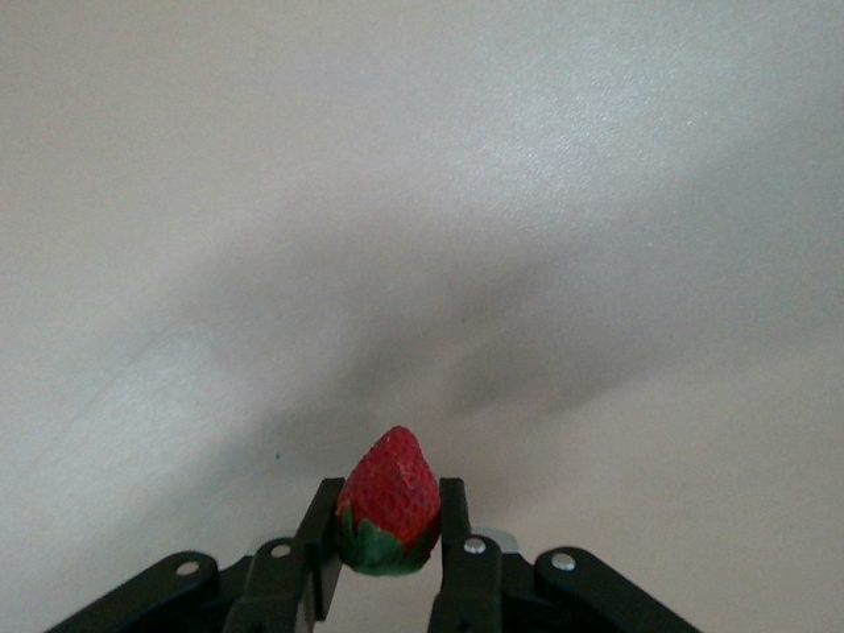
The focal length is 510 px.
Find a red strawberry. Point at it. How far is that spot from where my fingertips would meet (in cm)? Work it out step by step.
Where the fingertips would meet: at (391, 504), depth ≈ 16.4 cm
Red strawberry: at (389, 499), depth ≈ 13.3 cm
Forward = object depth − fingertip depth = 13.3 − 16.4 = -3.1 cm
Right of the fingertips ≈ 0.1 cm
Down from the fingertips ≈ -1.2 cm
Distance = √(forward² + right² + down²) = √((-3.1)² + 0.1² + (-1.2)²) = 3.3 cm
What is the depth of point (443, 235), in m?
0.19
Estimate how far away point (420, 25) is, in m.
0.18
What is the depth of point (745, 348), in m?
0.19
